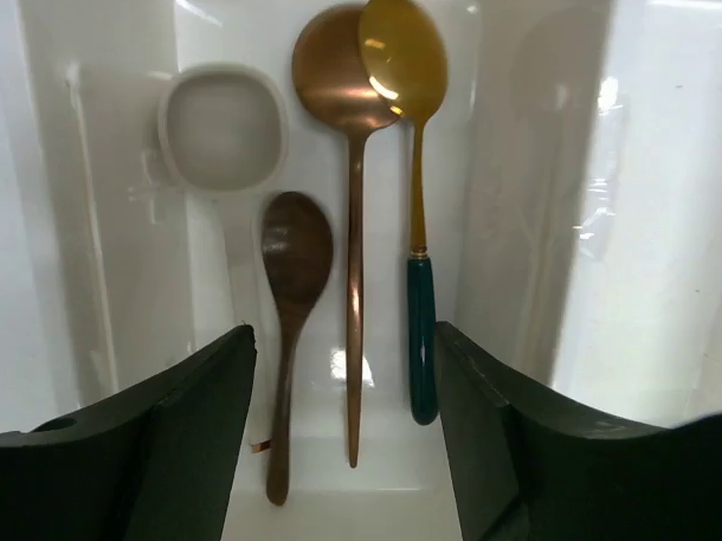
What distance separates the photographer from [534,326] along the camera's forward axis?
0.136 meters

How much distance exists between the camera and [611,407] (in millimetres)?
246

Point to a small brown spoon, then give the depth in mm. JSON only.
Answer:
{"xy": [296, 240], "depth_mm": 187}

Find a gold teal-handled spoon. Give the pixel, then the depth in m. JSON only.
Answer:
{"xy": [403, 45], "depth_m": 0.171}

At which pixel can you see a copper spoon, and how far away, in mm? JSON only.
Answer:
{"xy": [340, 69], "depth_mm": 173}

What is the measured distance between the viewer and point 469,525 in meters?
0.102

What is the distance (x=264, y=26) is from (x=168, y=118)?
0.055 metres

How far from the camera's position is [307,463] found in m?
0.239

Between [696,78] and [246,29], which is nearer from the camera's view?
[246,29]

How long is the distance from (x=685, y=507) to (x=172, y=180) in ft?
0.607

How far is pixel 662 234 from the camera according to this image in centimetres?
22.0

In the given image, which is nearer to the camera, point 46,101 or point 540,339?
point 46,101

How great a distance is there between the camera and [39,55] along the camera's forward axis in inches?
4.15

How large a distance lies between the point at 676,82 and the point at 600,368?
0.453 feet

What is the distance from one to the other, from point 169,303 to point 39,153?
0.089 metres

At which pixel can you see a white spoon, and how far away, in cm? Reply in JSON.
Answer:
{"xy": [221, 122], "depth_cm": 16.8}

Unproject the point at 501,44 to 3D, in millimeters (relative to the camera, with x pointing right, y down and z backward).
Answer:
(51, -81, -168)

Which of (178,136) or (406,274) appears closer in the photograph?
(178,136)

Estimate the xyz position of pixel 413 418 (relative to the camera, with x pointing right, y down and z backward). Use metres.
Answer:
(0.025, 0.071, -0.223)

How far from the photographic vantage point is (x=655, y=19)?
193mm

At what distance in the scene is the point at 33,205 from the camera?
11.0 cm
